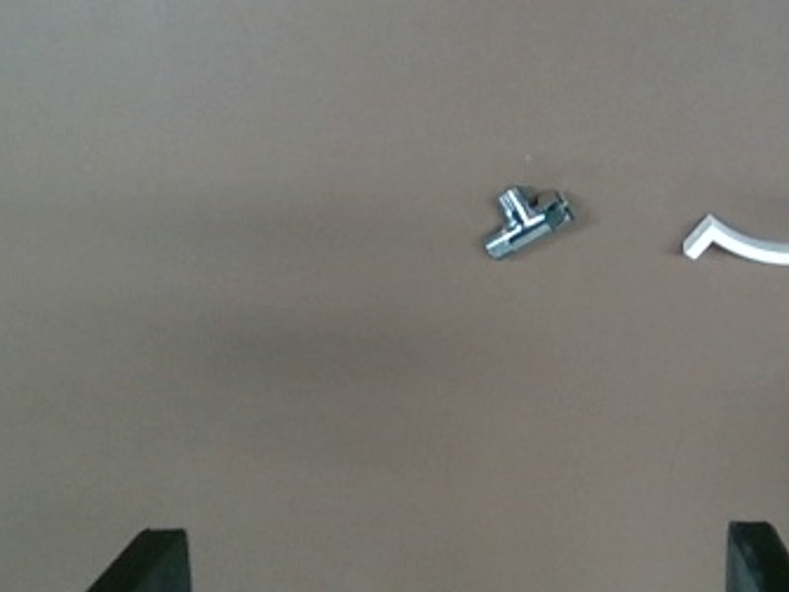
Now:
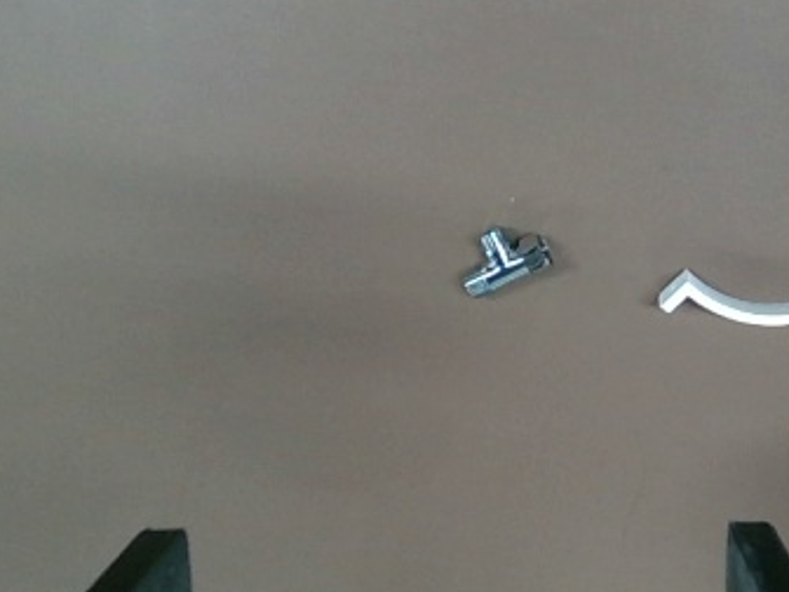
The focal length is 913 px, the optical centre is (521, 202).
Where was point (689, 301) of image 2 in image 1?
[714, 246]
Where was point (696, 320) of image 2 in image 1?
[722, 265]
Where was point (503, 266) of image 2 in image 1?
[524, 225]
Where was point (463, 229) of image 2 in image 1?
[481, 190]
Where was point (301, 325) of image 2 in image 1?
[325, 301]
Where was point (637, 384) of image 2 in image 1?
[668, 335]
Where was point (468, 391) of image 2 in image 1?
[498, 355]
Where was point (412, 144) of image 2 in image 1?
[422, 109]
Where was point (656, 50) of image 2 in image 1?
out of view
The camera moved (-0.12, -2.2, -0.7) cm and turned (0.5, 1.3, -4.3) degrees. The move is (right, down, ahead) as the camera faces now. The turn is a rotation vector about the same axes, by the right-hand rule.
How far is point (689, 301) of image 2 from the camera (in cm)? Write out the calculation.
In image 1: (714, 246)
Lens distortion: small
Without the rotation = (714, 246) rotated by (-0.5, -1.3, 4.3) degrees = (688, 267)
Parallax in y = 267 − 301 = -34 px
Pixels from centre = 267 − 202 = 65 px
Depth = (focal length × move down − pixels from centre × move ahead) / parallax = (913 × (-2.2) − 65 × (-0.7)) / (-34) = (-2008.6 − (-45.5)) / (-34) = -1963.1 / (-34) = 57.7 cm
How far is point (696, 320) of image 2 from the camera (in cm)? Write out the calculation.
In image 1: (722, 265)
Lens distortion: small
Without the rotation = (722, 265) rotated by (-0.5, -1.3, 4.3) degrees = (695, 287)
Parallax in y = 287 − 320 = -33 px
Pixels from centre = 287 − 202 = 85 px
Depth = (focal length × move down − pixels from centre × move ahead) / parallax = (913 × (-2.2) − 85 × (-0.7)) / (-33) = (-2008.6 − (-59.5)) / (-33) = -1949.1 / (-33) = 59.1 cm
